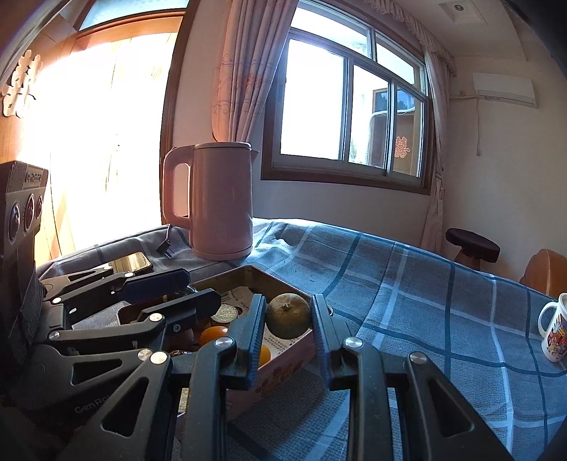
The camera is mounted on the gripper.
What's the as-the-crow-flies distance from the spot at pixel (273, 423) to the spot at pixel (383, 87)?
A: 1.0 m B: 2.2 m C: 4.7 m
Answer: B
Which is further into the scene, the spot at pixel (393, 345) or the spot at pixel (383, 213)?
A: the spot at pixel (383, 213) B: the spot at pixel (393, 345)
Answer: A
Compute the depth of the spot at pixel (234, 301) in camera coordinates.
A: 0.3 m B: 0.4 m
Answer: A
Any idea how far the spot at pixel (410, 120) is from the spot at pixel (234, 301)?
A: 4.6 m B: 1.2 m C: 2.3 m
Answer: C
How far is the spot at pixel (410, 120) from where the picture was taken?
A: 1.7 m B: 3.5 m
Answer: A
